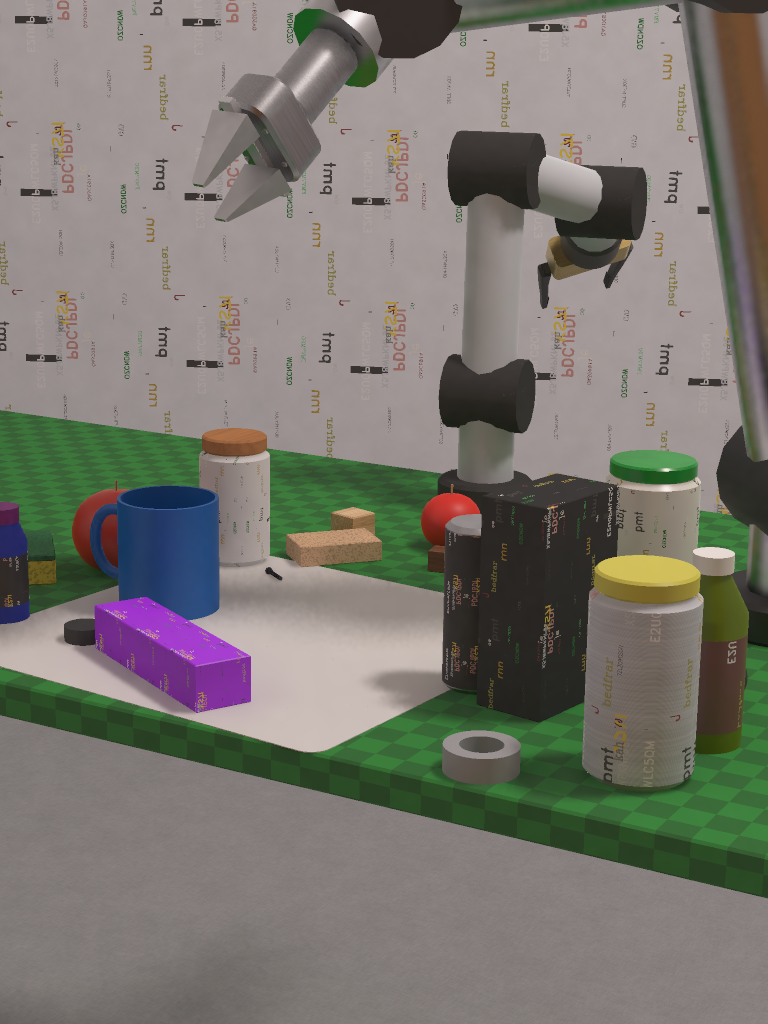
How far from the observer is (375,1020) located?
2.915 metres

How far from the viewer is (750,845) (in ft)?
4.144

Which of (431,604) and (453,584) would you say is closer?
(453,584)

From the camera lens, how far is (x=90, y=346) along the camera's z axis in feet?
14.036

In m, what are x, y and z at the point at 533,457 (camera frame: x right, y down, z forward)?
(0.322, -0.117, 4.216)

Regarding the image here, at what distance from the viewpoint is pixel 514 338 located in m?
2.036

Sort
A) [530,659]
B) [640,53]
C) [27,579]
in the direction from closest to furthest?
1. [530,659]
2. [27,579]
3. [640,53]

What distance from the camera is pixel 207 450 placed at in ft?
6.052

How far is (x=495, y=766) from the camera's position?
1353 mm

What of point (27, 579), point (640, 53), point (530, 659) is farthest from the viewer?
point (640, 53)

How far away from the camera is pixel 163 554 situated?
5.520 ft

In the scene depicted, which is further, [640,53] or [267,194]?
[640,53]

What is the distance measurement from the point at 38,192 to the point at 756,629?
113.15 inches

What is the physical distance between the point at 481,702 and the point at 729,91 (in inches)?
20.37

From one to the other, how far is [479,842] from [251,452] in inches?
72.65

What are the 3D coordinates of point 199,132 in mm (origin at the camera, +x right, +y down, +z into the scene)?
(-389, -800, 4133)

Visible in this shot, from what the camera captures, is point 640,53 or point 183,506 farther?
point 640,53

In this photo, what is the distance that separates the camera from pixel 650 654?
4.317 feet

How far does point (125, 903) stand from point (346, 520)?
5.060 feet

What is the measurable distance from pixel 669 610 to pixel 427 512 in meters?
0.629

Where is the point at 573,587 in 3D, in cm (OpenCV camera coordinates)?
(14.3, 5.7, 147.7)

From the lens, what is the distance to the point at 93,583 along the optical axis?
1809 mm

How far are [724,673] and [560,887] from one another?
2.033 meters
